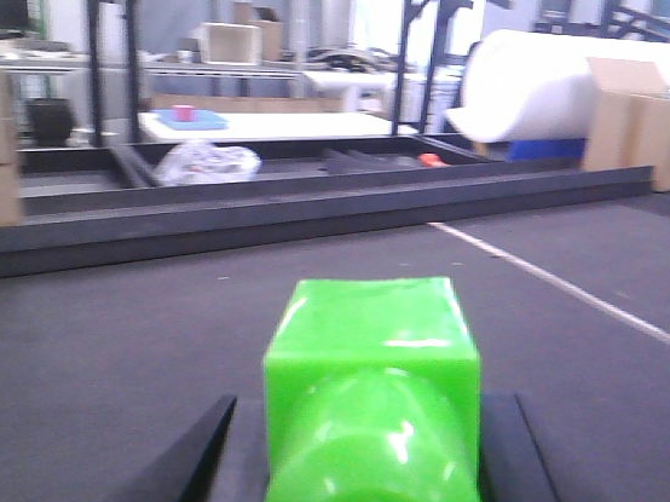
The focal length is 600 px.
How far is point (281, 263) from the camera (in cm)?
97.5
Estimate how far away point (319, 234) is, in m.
1.090
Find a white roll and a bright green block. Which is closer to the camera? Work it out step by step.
White roll: pixel (527, 90), depth ≈ 169.7 cm
Bright green block: pixel (374, 365), depth ≈ 9.6 cm
Depths: 9.6 < 169.7
Answer: bright green block
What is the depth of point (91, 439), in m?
0.565
